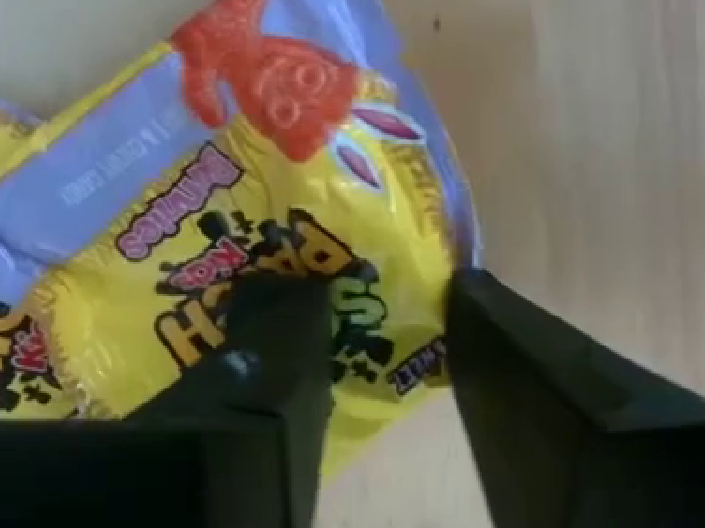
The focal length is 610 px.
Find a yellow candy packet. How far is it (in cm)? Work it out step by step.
Pixel: (254, 158)
Endpoints: (70, 383), (433, 117)
Apparent span = √((433 − 70)² + (383 − 117)²) = 450 px
Real span ≈ 6.1 cm
Depth = focal length × real span ÷ apparent span = 610 × 6.1 ÷ 450 = 8.3 cm
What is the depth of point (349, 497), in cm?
11.0
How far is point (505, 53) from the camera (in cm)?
9.2
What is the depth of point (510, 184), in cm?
9.7
